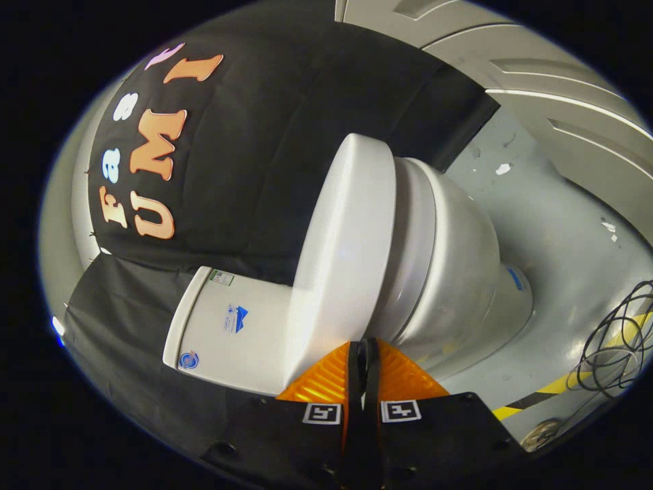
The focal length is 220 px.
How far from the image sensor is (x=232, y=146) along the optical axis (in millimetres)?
845

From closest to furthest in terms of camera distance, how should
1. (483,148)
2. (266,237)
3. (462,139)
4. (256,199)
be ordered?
(483,148) < (462,139) < (256,199) < (266,237)

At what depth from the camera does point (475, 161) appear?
2.268 ft

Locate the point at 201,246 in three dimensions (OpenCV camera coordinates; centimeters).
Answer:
(-80.6, 0.3, 127.1)

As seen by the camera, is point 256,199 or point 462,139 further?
point 256,199

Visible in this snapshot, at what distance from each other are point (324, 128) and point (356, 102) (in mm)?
185

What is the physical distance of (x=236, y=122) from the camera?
0.762m

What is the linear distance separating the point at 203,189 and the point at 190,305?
0.759m

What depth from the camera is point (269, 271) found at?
4.494 feet

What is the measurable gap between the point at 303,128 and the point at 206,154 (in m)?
0.476

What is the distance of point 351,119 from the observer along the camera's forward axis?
0.778 meters

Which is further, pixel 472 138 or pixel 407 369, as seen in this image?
pixel 472 138

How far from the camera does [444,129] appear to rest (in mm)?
772

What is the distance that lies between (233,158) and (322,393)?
105.6cm

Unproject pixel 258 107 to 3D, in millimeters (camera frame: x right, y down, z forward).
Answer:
(-310, -649, 723)

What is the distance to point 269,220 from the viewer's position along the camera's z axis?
1.151 metres

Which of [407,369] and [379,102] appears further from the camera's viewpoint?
[379,102]

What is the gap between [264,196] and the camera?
3.422 ft

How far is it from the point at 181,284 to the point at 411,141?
5.327ft

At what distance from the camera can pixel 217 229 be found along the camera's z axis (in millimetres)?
1181

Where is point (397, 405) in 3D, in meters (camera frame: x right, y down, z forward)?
(0.024, 0.072, 0.061)

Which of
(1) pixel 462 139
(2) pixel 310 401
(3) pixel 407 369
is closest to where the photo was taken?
(2) pixel 310 401

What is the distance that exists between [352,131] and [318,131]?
0.141 m
